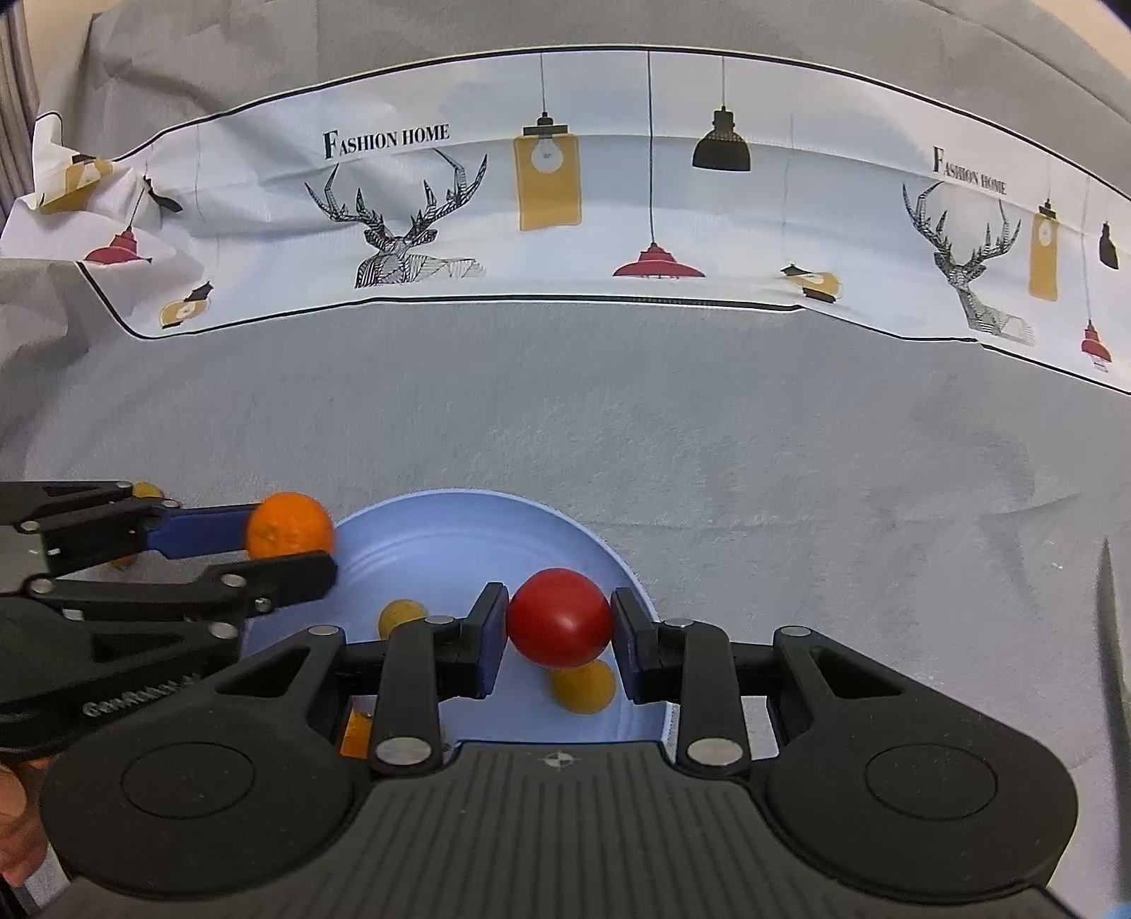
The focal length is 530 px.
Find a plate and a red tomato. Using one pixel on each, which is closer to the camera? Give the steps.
Plate: pixel (433, 550), depth ≈ 26.8 cm
Red tomato: pixel (559, 617), depth ≈ 13.1 cm
Comparison: 13.1 < 26.8
Closer to the camera: red tomato
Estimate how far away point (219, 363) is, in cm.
38.2
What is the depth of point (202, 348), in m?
0.398
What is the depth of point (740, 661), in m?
0.089
